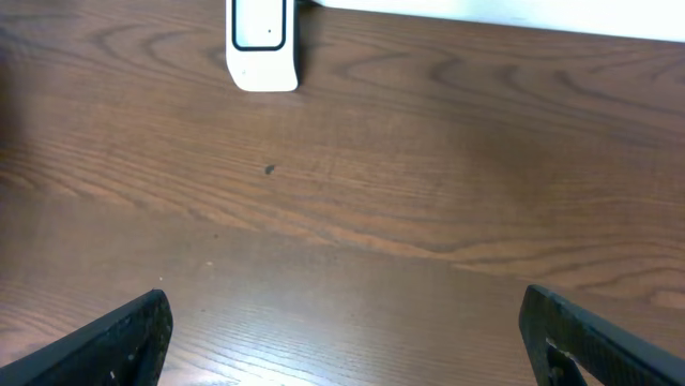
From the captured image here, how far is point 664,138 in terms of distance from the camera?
0.43 meters

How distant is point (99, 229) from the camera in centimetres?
47.3

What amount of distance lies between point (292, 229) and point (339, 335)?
0.14 meters

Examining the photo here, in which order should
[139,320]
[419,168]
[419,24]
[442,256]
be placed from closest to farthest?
[139,320], [442,256], [419,168], [419,24]

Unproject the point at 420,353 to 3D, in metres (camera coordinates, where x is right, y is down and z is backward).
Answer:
(0.094, 0.187, -0.401)

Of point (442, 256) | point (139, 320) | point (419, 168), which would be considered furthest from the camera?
point (419, 168)

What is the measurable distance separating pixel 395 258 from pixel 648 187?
323 mm

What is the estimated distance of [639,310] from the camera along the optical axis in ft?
1.28

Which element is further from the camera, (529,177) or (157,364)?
(529,177)

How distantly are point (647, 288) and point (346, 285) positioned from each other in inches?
13.65

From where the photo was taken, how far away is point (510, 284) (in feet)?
1.34

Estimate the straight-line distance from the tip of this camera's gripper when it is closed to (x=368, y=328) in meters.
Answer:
0.34

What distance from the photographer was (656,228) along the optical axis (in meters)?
0.41

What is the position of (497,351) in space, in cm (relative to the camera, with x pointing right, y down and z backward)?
(18.0, 18.2, -39.4)

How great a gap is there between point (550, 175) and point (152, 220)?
526 millimetres

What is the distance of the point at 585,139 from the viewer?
0.44 meters

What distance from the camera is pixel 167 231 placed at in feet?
1.52

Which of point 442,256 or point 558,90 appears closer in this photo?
point 442,256

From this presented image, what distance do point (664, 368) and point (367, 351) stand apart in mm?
381

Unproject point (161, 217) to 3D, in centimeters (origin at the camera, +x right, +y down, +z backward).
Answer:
(-24.2, 3.5, -47.0)

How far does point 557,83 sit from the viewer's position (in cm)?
46.5

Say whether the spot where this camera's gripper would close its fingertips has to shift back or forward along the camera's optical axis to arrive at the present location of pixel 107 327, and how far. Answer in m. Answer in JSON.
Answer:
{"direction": "back", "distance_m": 0.024}

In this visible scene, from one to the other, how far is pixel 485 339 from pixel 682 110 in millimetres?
387

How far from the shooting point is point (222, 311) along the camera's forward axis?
0.43 metres

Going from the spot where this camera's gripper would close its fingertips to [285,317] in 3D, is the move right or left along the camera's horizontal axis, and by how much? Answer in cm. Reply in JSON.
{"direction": "left", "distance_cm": 6.6}

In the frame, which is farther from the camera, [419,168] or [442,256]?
[419,168]

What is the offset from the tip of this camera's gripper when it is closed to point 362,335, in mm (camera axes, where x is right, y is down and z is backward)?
(28, 135, -317)
